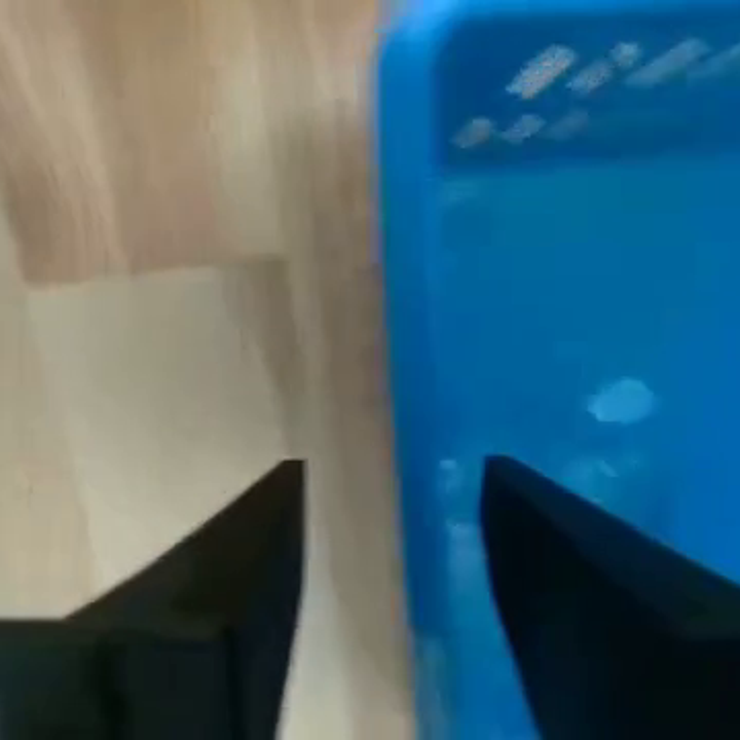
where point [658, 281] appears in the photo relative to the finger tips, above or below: above
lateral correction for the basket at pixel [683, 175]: right
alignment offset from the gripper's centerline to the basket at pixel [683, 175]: 5cm to the right and 5cm up
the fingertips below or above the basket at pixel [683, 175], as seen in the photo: below
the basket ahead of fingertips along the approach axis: 3cm
